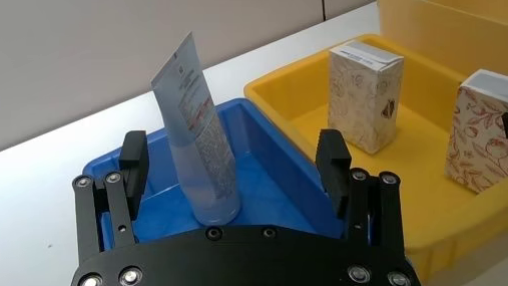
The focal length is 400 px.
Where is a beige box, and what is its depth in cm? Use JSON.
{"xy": [365, 78], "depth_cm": 34.8}
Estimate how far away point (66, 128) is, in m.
0.532
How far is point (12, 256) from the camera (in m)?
0.382
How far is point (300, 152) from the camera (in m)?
0.314
